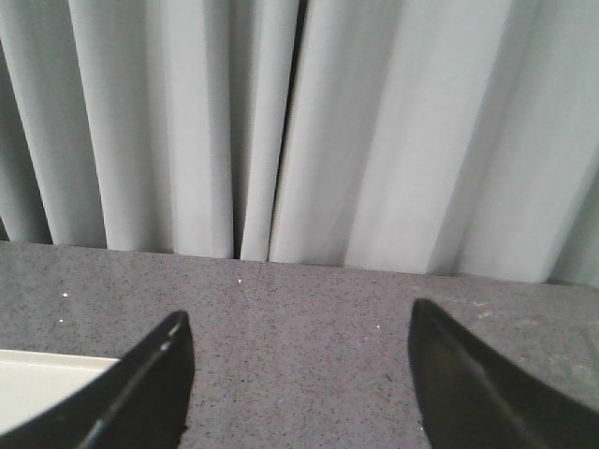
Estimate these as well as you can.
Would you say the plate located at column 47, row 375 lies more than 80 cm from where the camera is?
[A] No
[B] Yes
A
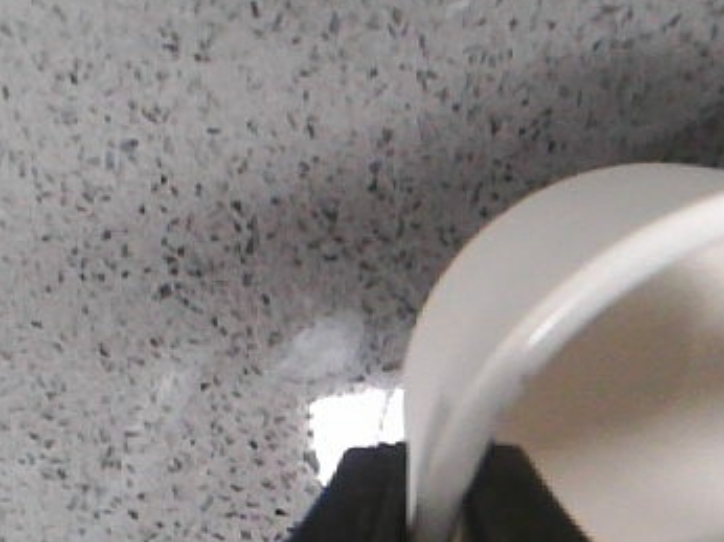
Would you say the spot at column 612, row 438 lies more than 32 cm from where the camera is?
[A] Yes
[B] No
B
